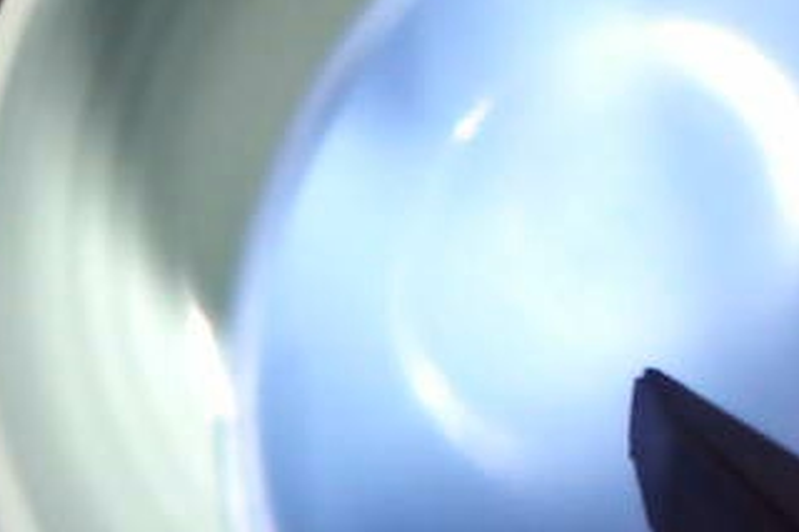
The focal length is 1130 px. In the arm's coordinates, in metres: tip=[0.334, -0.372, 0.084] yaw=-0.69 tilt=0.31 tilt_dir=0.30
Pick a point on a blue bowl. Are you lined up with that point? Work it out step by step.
Blue bowl: at (662, 288)
Where the gripper would land: (285, 357)
Gap right in the picture ≈ 0.068 m
Gap up in the picture ≈ -0.002 m
Picture right, in the arm's axes = (cos(yaw), sin(yaw)) = (cos(-0.69), sin(-0.69)) = (0.771, -0.637)
Picture up, in the arm's axes = (-sin(yaw), cos(yaw)) = (0.637, 0.771)
Move = gap right * picture right + gap up * picture up = 0.068 * (0.771, -0.637) + (-0.002) * (0.637, 0.771) = (0.051, -0.045) m
Target = tip + move = (0.334, -0.372) + (0.051, -0.045) = (0.385, -0.417) m
Distance to move = sqrt(0.051^2 + (-0.045)^2) = 0.068 m
Lined up (within 0.02 m)? 0.068 >= 0.02, so no
